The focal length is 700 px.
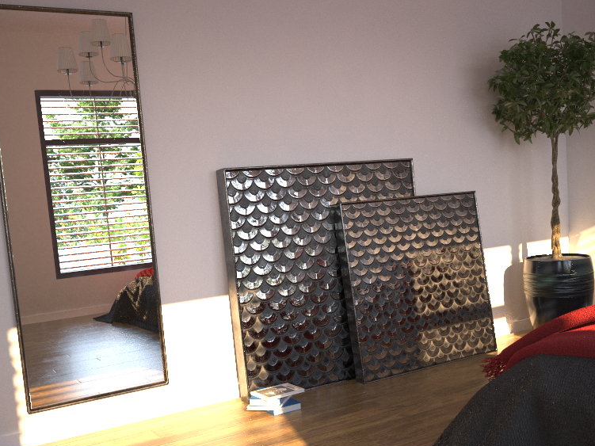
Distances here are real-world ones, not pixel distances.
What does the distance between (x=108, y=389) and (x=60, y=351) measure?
307mm

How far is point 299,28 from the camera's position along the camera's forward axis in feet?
13.0

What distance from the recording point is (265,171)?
12.4 ft

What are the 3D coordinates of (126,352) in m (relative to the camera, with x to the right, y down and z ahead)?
(-0.85, 0.64, 3.49)

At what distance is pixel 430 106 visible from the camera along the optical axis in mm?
4449

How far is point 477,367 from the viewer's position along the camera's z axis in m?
4.02

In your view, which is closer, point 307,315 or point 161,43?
point 161,43

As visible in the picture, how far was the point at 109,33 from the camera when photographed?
3454 millimetres

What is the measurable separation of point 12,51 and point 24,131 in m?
0.36

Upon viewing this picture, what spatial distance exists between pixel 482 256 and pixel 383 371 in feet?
3.40

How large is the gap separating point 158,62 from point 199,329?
1.38 meters

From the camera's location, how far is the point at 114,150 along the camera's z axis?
3.46 m

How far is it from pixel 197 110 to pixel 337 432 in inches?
69.8

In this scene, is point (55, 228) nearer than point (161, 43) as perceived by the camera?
Yes

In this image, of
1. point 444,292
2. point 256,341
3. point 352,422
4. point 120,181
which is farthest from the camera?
point 444,292

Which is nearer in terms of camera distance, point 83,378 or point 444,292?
point 83,378

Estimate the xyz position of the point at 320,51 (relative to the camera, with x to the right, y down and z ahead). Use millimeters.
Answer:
(132, -969, 4048)

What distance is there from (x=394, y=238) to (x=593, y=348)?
181cm

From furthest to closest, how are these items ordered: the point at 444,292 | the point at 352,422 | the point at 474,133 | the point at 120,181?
the point at 474,133, the point at 444,292, the point at 120,181, the point at 352,422

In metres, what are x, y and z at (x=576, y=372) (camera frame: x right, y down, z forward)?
(0.96, 0.52, 2.37)

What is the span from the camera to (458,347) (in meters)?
4.22

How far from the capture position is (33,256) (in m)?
3.28

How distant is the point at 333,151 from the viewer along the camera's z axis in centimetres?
409
